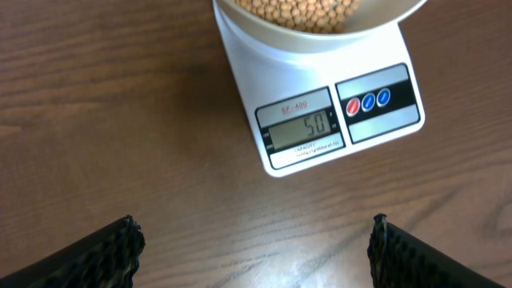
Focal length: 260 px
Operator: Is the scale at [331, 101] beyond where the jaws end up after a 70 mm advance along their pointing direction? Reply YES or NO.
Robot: YES.
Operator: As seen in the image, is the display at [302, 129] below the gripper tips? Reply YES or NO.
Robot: NO.
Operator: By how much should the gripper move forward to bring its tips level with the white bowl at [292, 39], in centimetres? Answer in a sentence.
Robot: Along where the gripper points, the separation between its tips and the white bowl at [292, 39] is 9.0 cm.
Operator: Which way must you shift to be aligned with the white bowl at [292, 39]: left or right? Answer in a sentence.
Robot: In the photo, the white bowl at [292, 39] is found to the right of the gripper.
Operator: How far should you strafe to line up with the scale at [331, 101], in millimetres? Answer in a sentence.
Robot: The TCP must translate sideways to align with the scale at [331, 101], by 63 mm to the right.
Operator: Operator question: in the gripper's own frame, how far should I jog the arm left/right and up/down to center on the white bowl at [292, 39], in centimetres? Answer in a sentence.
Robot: The sideways and vertical offset from the gripper's axis to the white bowl at [292, 39] is 2.0 cm to the right and 6.1 cm up.
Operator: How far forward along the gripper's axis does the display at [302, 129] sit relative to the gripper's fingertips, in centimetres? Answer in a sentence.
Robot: The display at [302, 129] lies ahead of the gripper tips, along the gripper axis, by 13.5 cm.
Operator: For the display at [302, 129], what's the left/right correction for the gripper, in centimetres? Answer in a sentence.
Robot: The left/right displacement of the display at [302, 129] relative to the tool tip is 3.9 cm to the right.
